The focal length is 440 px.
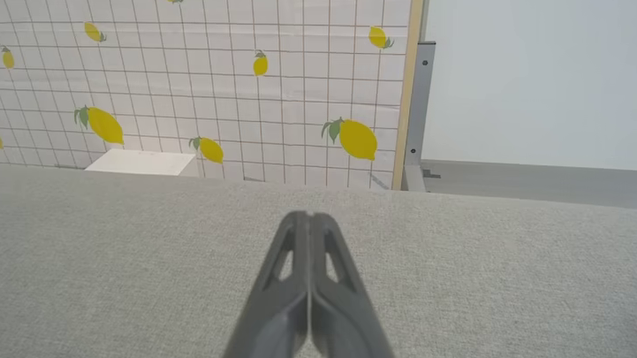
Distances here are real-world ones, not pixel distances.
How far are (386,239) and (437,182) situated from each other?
825mm

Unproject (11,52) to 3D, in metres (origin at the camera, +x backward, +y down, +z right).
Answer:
(-0.934, -0.284, -0.688)

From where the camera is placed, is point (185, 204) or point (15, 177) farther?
point (15, 177)

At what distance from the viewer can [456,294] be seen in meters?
0.30

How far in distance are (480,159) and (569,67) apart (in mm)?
273

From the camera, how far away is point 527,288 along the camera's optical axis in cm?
30.9

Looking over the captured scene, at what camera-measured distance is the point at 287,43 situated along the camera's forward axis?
852 mm

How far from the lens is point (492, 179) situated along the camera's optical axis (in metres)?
1.12

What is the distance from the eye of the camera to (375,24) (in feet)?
2.67

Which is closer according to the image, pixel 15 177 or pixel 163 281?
pixel 163 281

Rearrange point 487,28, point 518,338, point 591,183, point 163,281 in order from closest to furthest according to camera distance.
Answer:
point 518,338
point 163,281
point 487,28
point 591,183

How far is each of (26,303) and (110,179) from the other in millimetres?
199

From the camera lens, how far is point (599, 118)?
1012 mm

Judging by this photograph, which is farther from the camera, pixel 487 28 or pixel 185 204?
pixel 487 28

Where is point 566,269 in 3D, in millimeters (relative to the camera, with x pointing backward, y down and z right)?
(-331, 67, 183)

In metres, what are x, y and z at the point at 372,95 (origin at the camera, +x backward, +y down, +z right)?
(-0.876, -0.166, 0.107)

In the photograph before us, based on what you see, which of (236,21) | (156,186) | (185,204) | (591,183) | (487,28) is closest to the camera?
(185,204)

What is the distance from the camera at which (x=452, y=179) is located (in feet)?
3.72

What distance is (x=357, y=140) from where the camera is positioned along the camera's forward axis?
0.93 metres

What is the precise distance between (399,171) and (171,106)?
0.52 metres

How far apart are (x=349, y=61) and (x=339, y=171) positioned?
240 mm

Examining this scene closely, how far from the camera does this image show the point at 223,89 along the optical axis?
91.5 centimetres

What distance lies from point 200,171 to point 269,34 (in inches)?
14.00
